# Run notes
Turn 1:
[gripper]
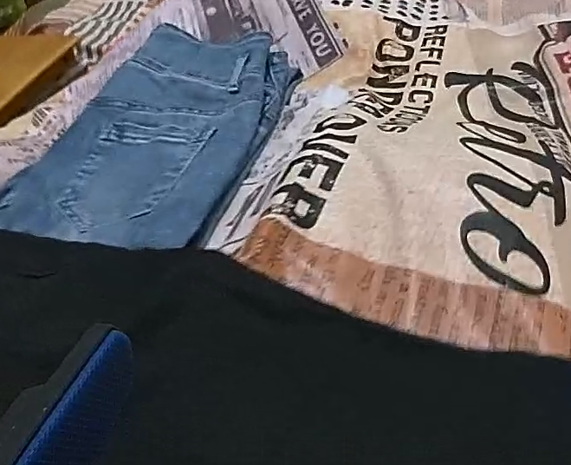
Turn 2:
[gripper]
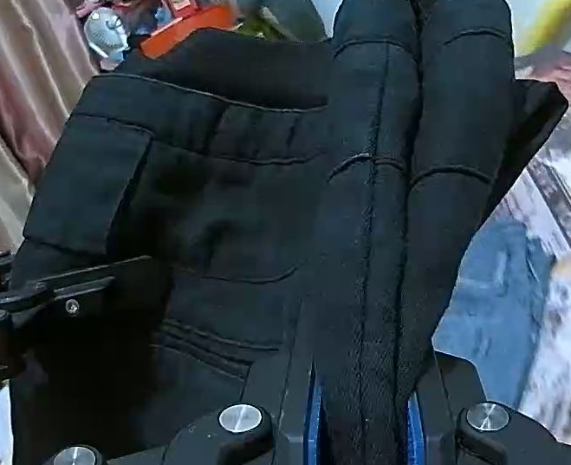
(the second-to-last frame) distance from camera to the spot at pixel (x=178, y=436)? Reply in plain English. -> The picture puts the spot at pixel (x=178, y=436) at a depth of 21cm.
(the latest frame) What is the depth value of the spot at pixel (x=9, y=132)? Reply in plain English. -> The spot at pixel (x=9, y=132) sits 160cm from the camera.
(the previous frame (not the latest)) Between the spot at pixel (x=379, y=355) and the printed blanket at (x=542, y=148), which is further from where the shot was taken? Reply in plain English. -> Between the spot at pixel (x=379, y=355) and the printed blanket at (x=542, y=148), the one that lies farther from the camera is the printed blanket at (x=542, y=148).
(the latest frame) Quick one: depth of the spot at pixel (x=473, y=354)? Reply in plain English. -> The depth of the spot at pixel (x=473, y=354) is 44cm.
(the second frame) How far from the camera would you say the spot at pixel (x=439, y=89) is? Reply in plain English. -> The spot at pixel (x=439, y=89) has a depth from the camera of 11cm.
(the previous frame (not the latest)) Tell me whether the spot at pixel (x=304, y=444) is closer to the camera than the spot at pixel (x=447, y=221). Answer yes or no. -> Yes
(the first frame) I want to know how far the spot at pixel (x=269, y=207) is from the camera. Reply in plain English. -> Along the camera's viewing axis, the spot at pixel (x=269, y=207) is 33cm out.
